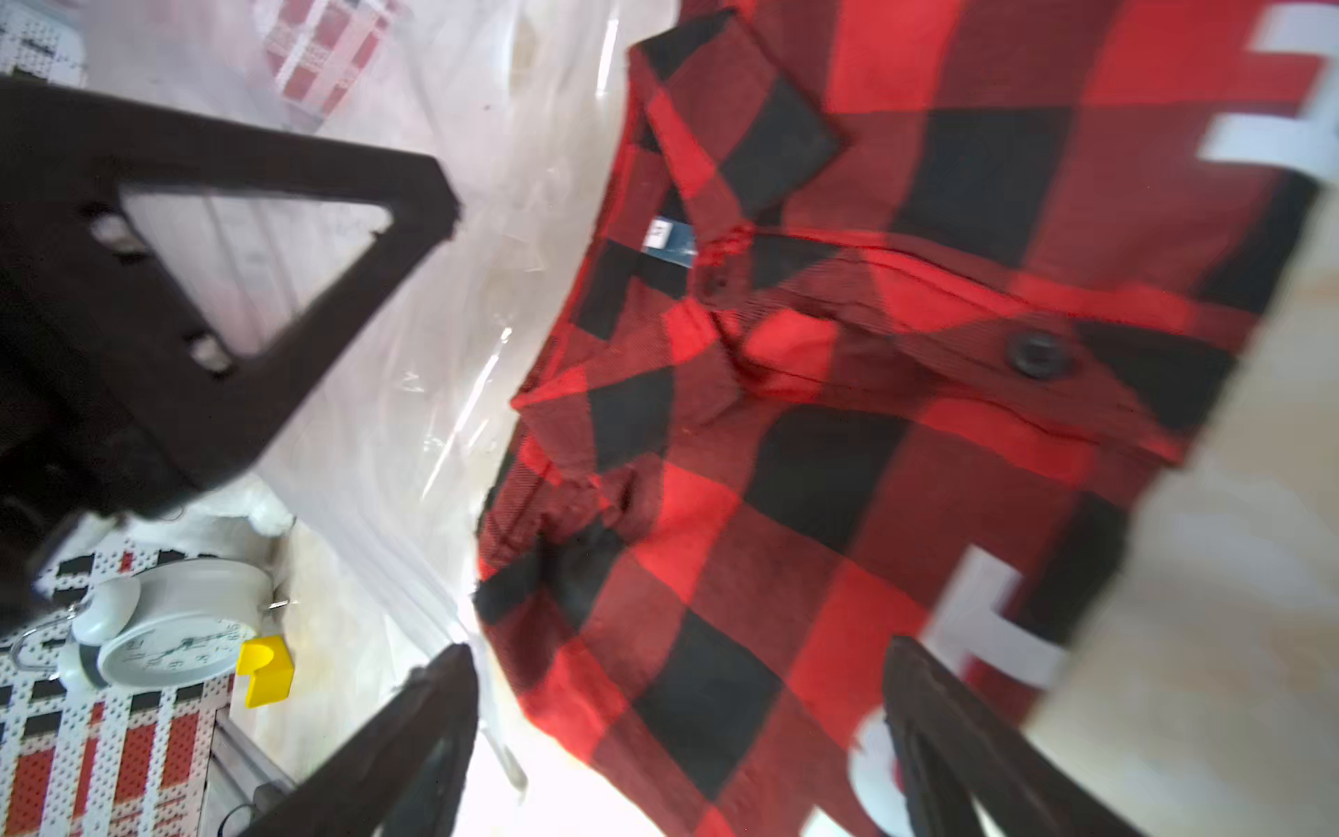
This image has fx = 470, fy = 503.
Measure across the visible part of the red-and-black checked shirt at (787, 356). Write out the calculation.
True size ≈ 20.4 cm
Edge pixels: (575, 285), (1150, 479)
Size in the image = √((1150 − 575)² + (479 − 285)²) = 607 px
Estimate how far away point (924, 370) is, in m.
0.141
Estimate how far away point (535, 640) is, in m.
0.188
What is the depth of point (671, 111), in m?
0.192
